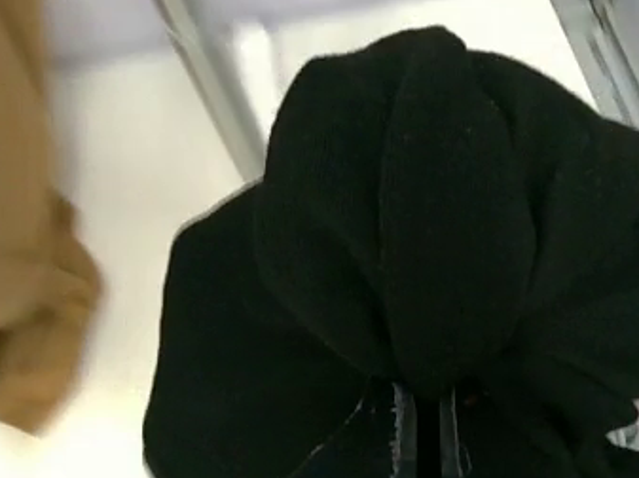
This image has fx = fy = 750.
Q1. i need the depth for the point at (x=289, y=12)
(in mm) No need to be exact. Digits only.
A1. 686

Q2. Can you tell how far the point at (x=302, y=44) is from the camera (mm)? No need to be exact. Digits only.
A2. 686

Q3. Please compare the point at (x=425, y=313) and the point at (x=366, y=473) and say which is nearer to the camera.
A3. point at (x=366, y=473)

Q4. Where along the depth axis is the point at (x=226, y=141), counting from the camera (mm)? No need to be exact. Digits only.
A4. 469

